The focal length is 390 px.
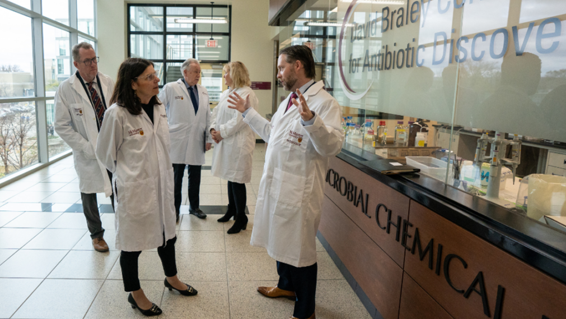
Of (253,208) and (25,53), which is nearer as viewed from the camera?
(253,208)

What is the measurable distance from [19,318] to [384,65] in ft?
10.0

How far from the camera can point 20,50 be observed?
241 inches

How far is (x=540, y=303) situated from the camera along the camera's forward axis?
1.20 m

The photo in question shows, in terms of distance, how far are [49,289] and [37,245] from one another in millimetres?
893

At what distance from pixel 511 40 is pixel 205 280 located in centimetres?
239

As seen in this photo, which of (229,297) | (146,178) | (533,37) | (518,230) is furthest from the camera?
(229,297)

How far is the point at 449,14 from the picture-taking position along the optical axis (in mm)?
2312

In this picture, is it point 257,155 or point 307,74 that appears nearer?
point 307,74

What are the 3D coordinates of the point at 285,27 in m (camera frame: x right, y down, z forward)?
(0.04, -2.41, 7.11)

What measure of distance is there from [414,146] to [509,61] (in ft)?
3.05

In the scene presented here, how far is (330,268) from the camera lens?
3116 millimetres

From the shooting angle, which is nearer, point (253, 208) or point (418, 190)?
point (418, 190)

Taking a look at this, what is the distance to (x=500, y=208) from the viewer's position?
159 centimetres

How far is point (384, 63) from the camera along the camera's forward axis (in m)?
3.16

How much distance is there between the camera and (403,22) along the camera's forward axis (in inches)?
114

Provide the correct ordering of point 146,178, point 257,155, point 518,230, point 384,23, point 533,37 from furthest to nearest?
1. point 257,155
2. point 384,23
3. point 146,178
4. point 533,37
5. point 518,230

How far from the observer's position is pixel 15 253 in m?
3.13

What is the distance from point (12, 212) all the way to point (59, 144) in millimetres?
4130

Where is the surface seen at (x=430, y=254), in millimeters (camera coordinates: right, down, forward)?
(674, 435, 1783)

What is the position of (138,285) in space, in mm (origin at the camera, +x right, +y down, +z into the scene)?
(-863, 753, 2306)

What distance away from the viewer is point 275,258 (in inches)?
84.6

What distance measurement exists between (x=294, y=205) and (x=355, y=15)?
238 centimetres
